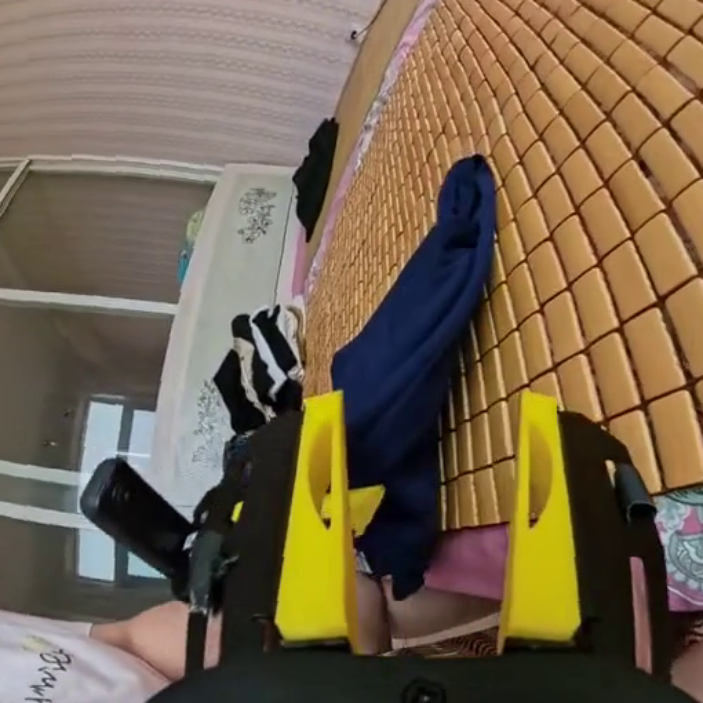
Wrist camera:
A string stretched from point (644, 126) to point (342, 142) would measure 54 inches.
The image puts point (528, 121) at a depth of 9 inches.
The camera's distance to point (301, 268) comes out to 68 inches.
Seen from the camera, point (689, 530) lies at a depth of 4 inches.
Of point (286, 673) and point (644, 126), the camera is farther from point (644, 126).
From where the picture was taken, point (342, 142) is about 52 inches away.
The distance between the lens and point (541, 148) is 9 inches.
